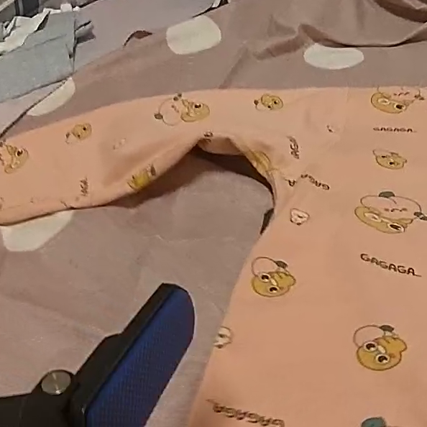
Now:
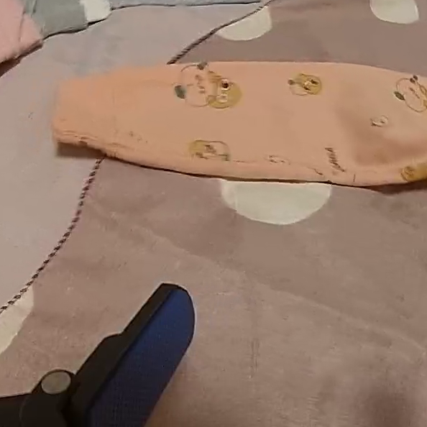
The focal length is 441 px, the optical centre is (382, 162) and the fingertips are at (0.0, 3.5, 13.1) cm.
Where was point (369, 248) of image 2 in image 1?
[92, 255]
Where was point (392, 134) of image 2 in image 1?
[127, 152]
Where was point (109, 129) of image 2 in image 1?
out of view
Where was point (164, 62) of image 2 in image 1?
out of view
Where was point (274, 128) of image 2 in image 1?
[47, 175]
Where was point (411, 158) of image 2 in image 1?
[136, 167]
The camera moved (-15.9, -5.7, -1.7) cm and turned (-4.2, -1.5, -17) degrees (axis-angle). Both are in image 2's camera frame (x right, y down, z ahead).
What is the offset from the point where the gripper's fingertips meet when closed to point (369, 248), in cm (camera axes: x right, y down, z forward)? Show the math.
Match in image 1: (92, 255)
Lens distortion: too large to triangulate
Depth by eye ≈ 23.2 cm
Right of the camera = (x − centre x) × depth ÷ focal length = (369 − 382) × 23.2 ÷ 441 = -0.7 cm
Down from the camera = (y − centre y) × depth ÷ focal length = (248 − 162) × 23.2 ÷ 441 = 4.5 cm
Offset = (right, down, depth) − fingertips = (-0.7, 4.5, 23.2) − (0.0, 3.5, 13.1) = (-0.7, 1.0, 10.1) cm
Between the fingers? no
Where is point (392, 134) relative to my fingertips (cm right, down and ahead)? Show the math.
Match in image 1: (127, 152)
Lens distortion: too large to triangulate
Depth by eye ≈ 28.2 cm
Right of the camera = (x − centre x) × depth ÷ focal length = (392 − 382) × 28.2 ÷ 441 = 0.6 cm
Down from the camera = (y − centre y) × depth ÷ focal length = (134 − 162) × 28.2 ÷ 441 = -1.8 cm
Offset = (right, down, depth) − fingertips = (0.6, -1.8, 28.2) − (0.0, 3.5, 13.1) = (0.6, -5.3, 15.1) cm
Between the fingers? no
